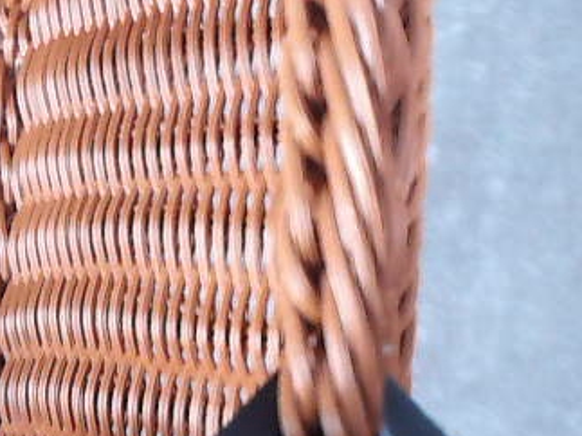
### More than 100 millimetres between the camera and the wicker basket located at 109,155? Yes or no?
Yes.

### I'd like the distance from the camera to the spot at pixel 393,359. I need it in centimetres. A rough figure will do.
Roughly 11 centimetres from the viewpoint.

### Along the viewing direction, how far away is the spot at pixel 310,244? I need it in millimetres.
96 millimetres.

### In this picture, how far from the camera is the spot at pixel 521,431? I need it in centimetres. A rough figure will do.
I'd estimate 33 centimetres.

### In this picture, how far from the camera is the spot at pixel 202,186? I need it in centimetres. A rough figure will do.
The spot at pixel 202,186 sits about 18 centimetres away.

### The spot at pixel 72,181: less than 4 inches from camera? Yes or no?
No.

